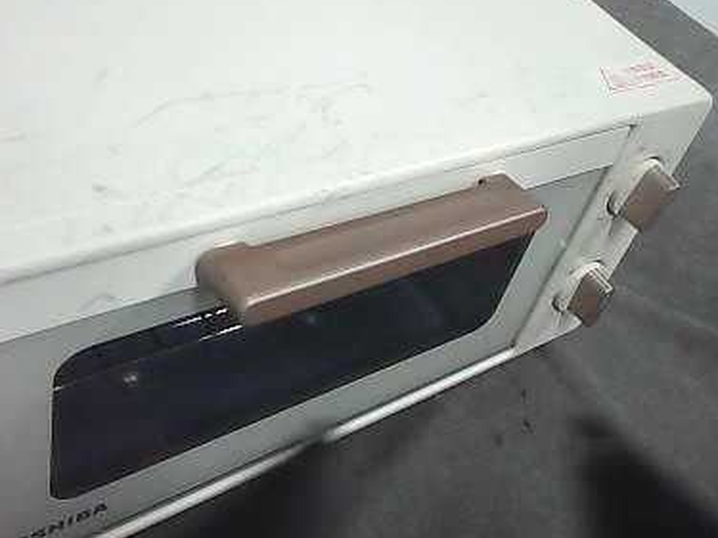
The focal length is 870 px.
[request] Along the horizontal axis, does the oven at pixel <215, 64> sit right of the gripper? Yes or no?
[reply] No
[request] Quick check: if the gripper pushes 130 millimetres straight ahead, do the fingertips stop short of the oven at pixel <215, 64>? Yes or no?
[reply] Yes
